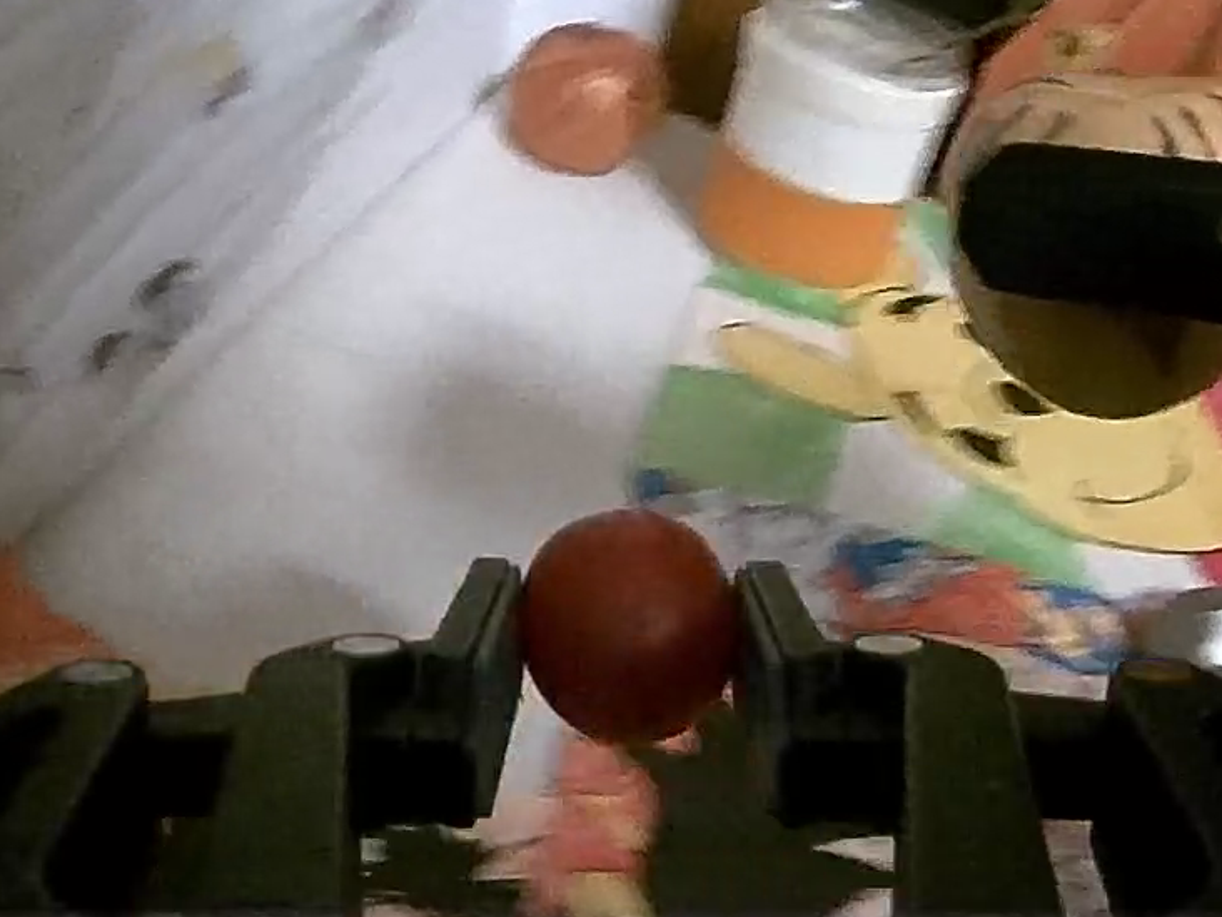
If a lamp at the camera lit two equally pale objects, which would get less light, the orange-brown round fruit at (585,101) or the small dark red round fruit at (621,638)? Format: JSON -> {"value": "the orange-brown round fruit"}
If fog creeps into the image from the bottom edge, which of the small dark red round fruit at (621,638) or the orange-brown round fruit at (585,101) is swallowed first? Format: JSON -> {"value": "the small dark red round fruit"}
